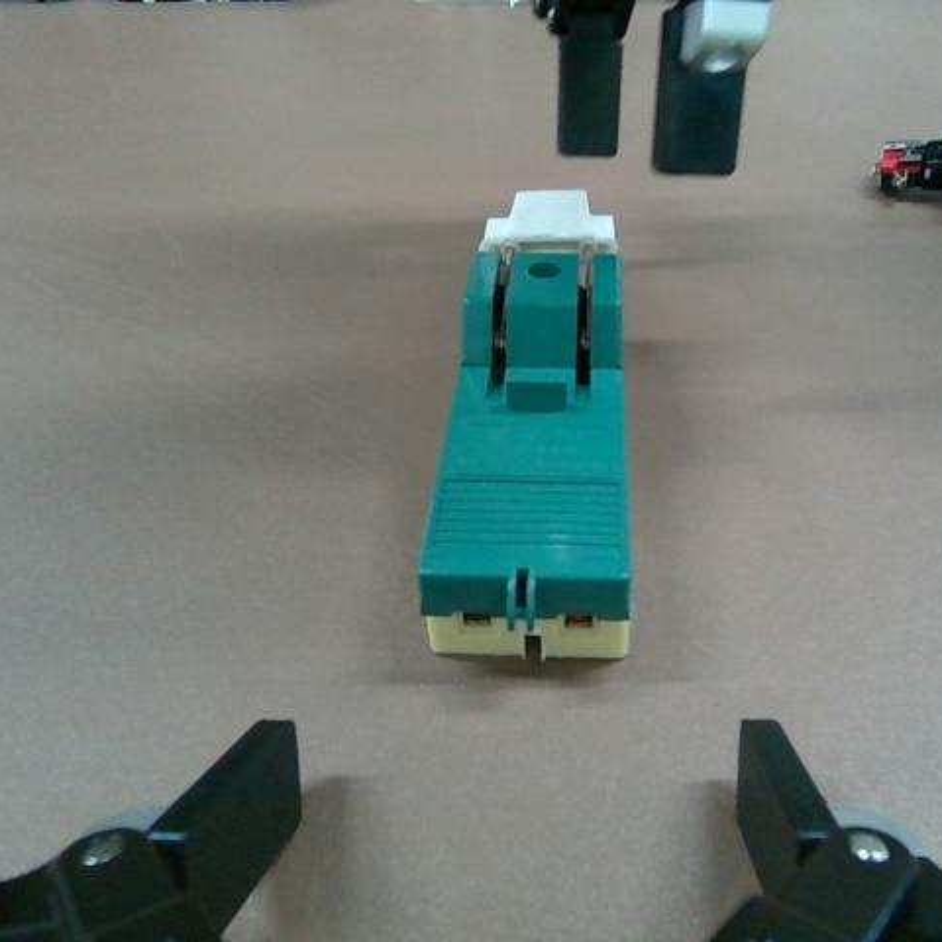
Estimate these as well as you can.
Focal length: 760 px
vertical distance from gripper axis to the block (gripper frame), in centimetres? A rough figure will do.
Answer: Up: 7 centimetres.
